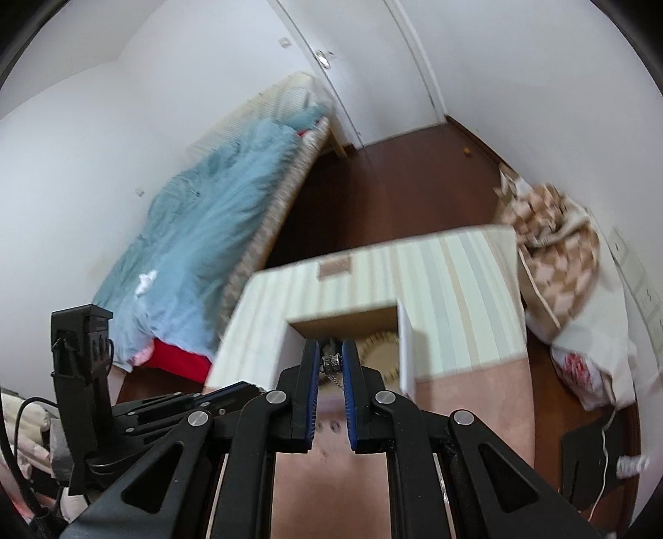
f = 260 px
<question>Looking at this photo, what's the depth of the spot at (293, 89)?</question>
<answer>It's 1.683 m away.</answer>
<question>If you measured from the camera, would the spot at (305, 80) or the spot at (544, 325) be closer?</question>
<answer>Closer: the spot at (544, 325)</answer>
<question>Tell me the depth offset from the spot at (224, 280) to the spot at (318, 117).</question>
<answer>It's 1.004 m deeper.</answer>
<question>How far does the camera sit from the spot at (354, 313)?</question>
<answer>I'd say 0.345 m.</answer>
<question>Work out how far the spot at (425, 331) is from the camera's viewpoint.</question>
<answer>Maybe 0.346 m.</answer>
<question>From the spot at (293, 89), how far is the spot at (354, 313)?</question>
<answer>Best guess: 2.157 m.</answer>
